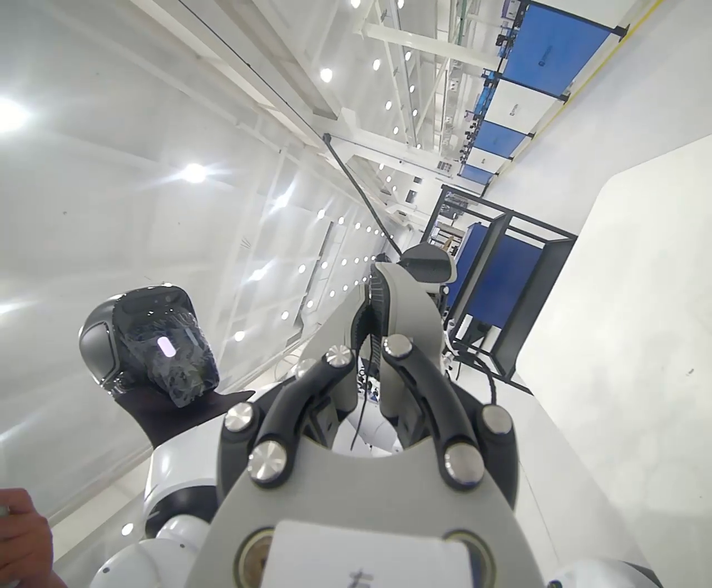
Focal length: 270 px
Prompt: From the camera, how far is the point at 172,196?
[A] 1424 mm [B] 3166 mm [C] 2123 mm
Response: [B]

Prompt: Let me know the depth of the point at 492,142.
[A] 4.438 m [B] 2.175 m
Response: [A]

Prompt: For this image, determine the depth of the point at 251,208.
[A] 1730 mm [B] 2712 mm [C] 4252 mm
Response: [C]

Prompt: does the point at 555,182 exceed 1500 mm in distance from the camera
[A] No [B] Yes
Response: [B]

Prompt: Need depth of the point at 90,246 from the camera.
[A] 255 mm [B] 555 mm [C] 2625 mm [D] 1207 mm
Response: [C]

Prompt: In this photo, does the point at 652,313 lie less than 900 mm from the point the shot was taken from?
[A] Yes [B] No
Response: [A]

